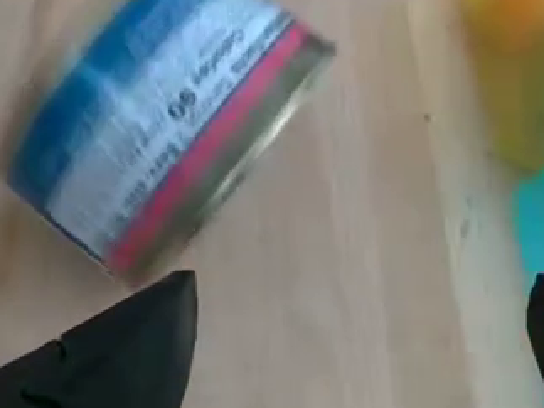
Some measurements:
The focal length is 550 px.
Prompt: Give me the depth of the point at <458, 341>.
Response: 24.1 cm

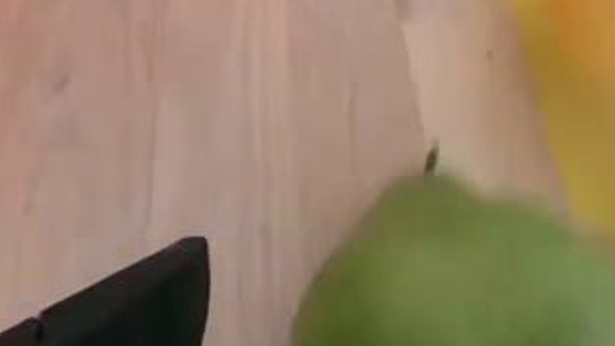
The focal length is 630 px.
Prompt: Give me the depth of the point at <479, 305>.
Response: 12.5 cm

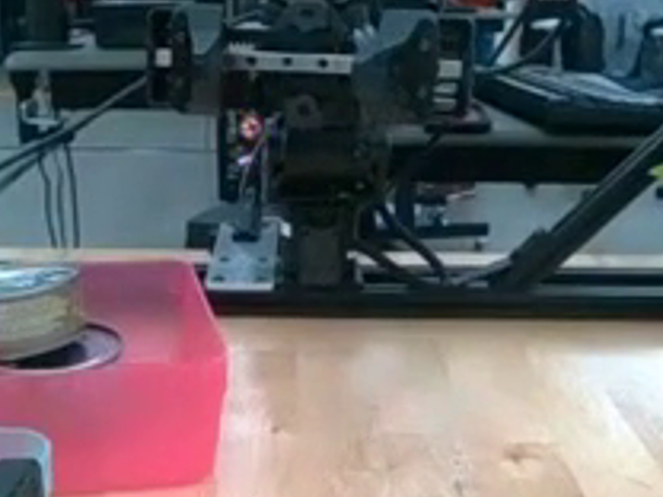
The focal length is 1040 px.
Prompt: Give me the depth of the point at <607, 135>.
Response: 120.1 cm

